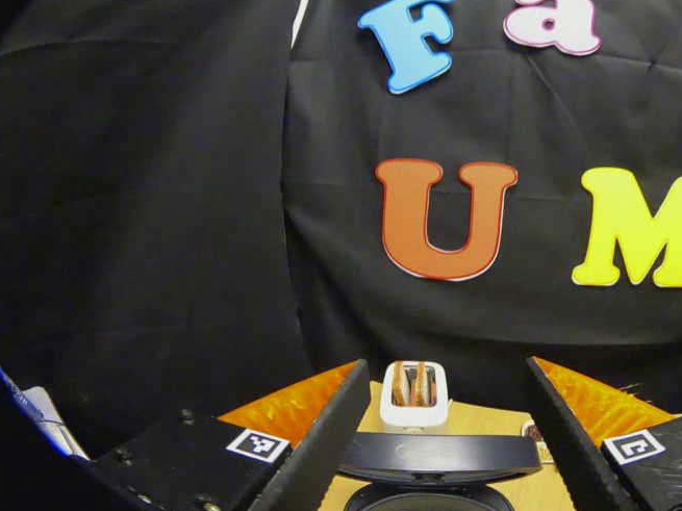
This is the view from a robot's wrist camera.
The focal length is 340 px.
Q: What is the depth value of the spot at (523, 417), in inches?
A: 22.3 inches or so.
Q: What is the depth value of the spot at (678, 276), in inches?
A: 16.9 inches or so.
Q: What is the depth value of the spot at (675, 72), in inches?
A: 12.3 inches or so.
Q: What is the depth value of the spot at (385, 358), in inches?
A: 32.3 inches or so.
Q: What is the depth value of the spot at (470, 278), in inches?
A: 26.7 inches or so.
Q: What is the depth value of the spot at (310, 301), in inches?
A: 35.2 inches or so.
